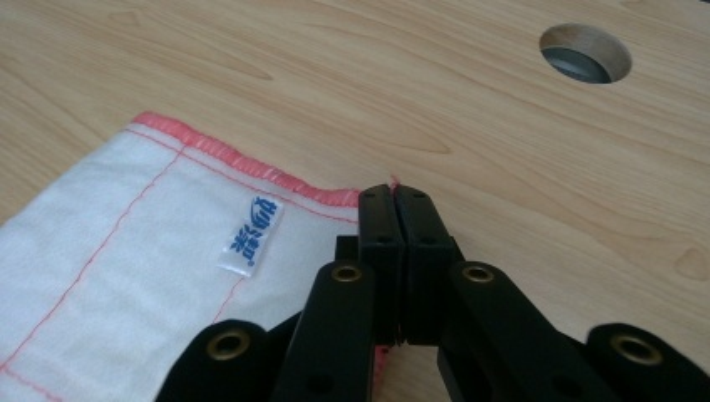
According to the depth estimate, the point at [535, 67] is 19.5 cm from the camera.
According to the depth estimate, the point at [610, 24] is 21.5 cm from the camera.
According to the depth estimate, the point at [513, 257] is 14.3 cm from the camera.
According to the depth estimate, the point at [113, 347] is 12.4 cm from the camera.
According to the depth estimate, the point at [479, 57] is 19.8 cm from the camera.
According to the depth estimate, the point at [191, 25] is 20.6 cm from the camera.
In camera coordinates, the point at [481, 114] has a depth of 17.8 cm.
